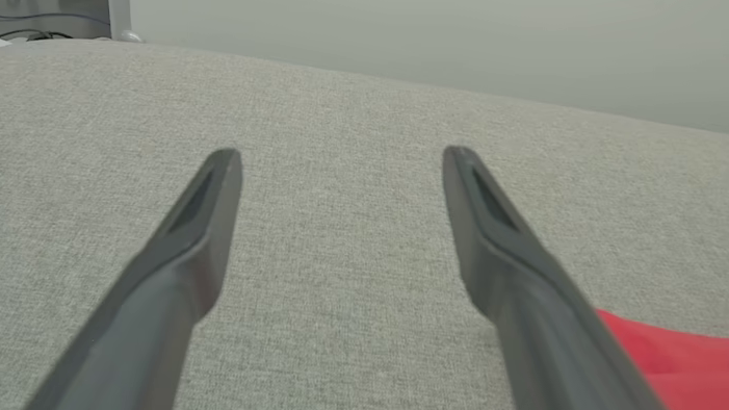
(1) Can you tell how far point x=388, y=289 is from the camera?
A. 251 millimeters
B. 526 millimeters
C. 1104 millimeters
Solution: A
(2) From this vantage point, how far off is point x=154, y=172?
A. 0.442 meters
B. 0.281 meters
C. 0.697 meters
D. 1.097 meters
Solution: B
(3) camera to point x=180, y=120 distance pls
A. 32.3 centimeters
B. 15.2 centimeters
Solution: A
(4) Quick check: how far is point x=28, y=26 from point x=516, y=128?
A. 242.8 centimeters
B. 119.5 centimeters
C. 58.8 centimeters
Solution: B
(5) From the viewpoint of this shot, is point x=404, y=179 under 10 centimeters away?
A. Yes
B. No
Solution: B
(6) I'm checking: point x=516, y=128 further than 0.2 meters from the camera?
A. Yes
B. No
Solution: A
